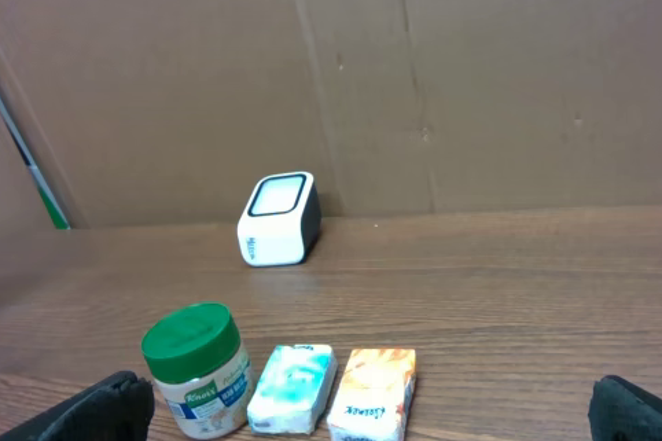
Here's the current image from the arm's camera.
### What would it take, sideways and vertically, for the arm to point at the white-and-teal tissue pack? Use inches. Number only. Use signs: + is right and down.
(-2.7, 7.0)

### would 12 inches of forward travel leave the gripper short of the white-and-teal tissue pack
no

### Is the jar @ (195,353) located on the left relative to the gripper in this image?
yes

### What distance is the jar @ (195,353) from the camera at? Use inches. Number only.
12.1

